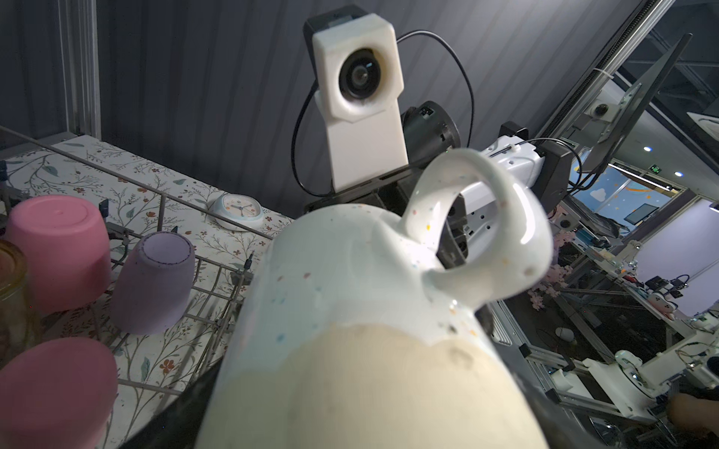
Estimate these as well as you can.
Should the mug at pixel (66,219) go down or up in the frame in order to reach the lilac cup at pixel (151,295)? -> down
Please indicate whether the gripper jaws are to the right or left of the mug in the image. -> right
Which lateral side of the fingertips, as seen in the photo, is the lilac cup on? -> left
